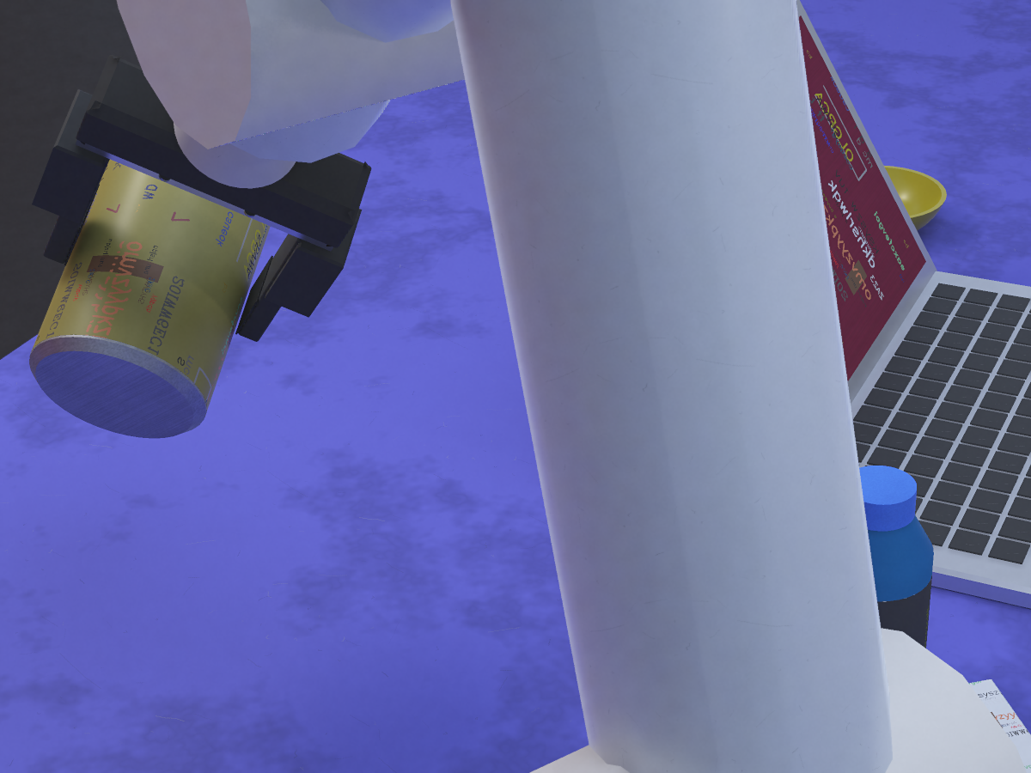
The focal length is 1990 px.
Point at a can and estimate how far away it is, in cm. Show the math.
Location: (146, 307)
Opposite edges: (62, 276), (229, 344)
Span in pixels = √((229 - 62)² + (344 - 276)²) = 180 px
Physical span ≈ 7.2 cm
Distance = focal length × physical span / span in pixels = 1990 × 7.2 / 180 = 79.6 cm
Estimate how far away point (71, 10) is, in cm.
404.8
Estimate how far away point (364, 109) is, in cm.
65.3
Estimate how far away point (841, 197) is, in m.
1.117
